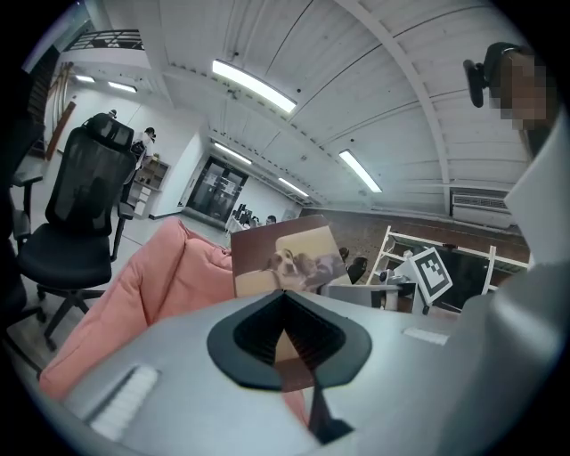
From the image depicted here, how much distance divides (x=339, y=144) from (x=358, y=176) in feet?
3.514

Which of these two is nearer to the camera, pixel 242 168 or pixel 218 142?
pixel 218 142

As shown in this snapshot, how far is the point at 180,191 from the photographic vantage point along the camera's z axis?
349.6 centimetres

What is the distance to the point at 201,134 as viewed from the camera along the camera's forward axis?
288.7 cm

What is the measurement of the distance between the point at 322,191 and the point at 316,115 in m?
2.967

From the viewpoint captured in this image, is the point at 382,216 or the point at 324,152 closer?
the point at 324,152

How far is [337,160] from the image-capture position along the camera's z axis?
2716 millimetres

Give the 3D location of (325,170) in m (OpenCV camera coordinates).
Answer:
(1.080, -1.457, 3.282)

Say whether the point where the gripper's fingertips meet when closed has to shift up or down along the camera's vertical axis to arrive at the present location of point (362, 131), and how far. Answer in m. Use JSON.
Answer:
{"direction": "up", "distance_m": 1.542}

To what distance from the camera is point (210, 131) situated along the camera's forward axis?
10.671ft

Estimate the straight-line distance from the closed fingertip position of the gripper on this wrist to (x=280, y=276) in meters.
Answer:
0.067

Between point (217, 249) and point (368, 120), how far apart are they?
2377mm

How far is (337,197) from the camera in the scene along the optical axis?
14.602 ft

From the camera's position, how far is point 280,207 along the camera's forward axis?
5311 millimetres

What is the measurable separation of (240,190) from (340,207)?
378.3 centimetres

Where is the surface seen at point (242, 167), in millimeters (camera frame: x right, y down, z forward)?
(-1569, -2216, 4746)

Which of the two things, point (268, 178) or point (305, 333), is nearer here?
point (305, 333)

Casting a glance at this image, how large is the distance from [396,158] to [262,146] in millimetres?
3205

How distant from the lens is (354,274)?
6.463 feet

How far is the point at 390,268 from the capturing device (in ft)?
8.225

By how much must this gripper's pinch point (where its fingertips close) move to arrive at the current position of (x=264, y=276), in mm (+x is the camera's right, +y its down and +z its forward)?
(-34, 15, 65)

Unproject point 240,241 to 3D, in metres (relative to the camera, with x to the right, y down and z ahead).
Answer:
(-0.069, 0.025, 0.204)

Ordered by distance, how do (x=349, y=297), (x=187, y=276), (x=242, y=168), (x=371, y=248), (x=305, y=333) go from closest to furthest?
(x=305, y=333) → (x=349, y=297) → (x=187, y=276) → (x=371, y=248) → (x=242, y=168)

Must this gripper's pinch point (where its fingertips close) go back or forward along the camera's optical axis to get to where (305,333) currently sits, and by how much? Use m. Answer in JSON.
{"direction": "back", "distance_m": 0.031}

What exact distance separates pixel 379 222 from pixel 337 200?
1.796m

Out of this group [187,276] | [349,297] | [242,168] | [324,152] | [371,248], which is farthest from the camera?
[242,168]

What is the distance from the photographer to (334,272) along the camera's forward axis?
0.176m
